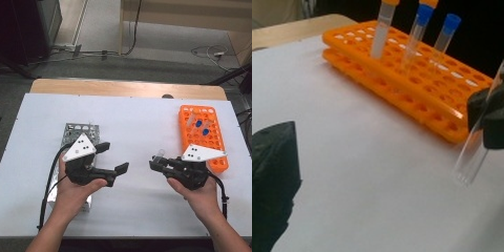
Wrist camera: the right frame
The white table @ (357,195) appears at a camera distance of 27 cm.
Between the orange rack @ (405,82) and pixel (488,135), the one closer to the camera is pixel (488,135).
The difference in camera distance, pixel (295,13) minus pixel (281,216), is 168 cm.
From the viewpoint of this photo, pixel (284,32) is 55 cm away.
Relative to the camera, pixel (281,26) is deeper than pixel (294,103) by 20 cm.
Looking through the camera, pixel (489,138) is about 16 cm away.
